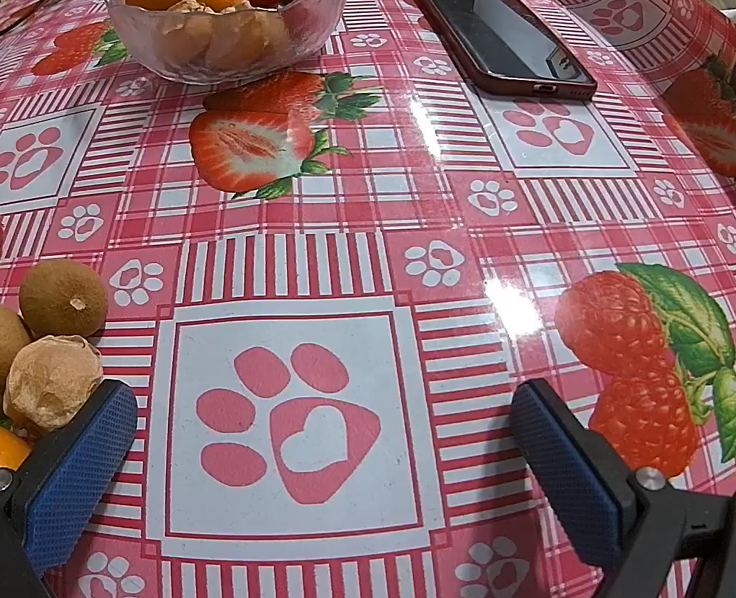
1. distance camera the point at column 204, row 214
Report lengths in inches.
approx. 5.7 in
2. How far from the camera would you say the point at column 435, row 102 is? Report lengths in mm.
approx. 185 mm
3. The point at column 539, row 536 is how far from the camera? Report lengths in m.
approx. 0.100 m
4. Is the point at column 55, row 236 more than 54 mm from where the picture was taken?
yes
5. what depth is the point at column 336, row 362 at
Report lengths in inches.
approx. 4.8 in
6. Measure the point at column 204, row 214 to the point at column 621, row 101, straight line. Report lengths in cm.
approx. 23.0 cm
